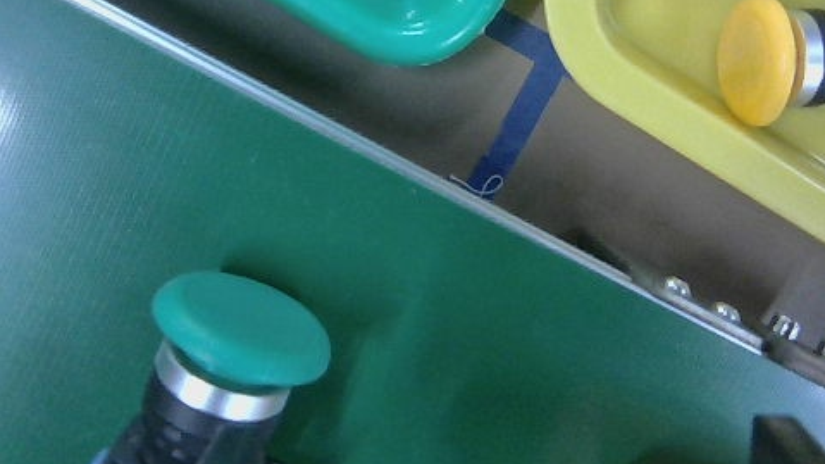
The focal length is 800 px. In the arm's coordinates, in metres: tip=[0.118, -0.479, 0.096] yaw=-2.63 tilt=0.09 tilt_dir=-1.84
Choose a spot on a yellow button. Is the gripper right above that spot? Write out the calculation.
Yellow button: at (758, 57)
Spot straight below the gripper: (485, 385)
Gap right in the picture ≈ 0.084 m
Gap up in the picture ≈ 0.078 m
Picture right, in the arm's axes = (cos(yaw), sin(yaw)) = (cos(-2.63), sin(-2.63)) = (-0.872, -0.490)
Picture up, in the arm's axes = (-sin(yaw), cos(yaw)) = (0.490, -0.872)
Move = gap right × picture right + gap up × picture up = 0.084 × (-0.872, -0.490) + 0.078 × (0.490, -0.872) = (-0.035, -0.109) m
New position = tip + move = (0.118, -0.479) + (-0.035, -0.109) = (0.083, -0.588) m
Length of the move = √((-0.035)² + (-0.109)²) = 0.114 m
Lined up (within 0.02 m)? 0.114 ≥ 0.02, so no
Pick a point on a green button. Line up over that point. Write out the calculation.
Green button: at (241, 330)
Spot straight below the gripper: (485, 385)
Gap right in the picture ≈ -0.053 m
Gap up in the picture ≈ 0.020 m
Picture right, in the arm's axes = (cos(yaw), sin(yaw)) = (cos(-2.63), sin(-2.63)) = (-0.872, -0.490)
Picture up, in the arm's axes = (-sin(yaw), cos(yaw)) = (0.490, -0.872)
Move = gap right × picture right + gap up × picture up = -0.053 × (-0.872, -0.490) + 0.020 × (0.490, -0.872) = (0.056, 0.009) m
New position = tip + move = (0.118, -0.479) + (0.056, 0.009) = (0.174, -0.470) m
Length of the move = √(0.056² + 0.009²) = 0.057 m
Already lined up (within 0.02 m)? 0.057 ≥ 0.02, so no
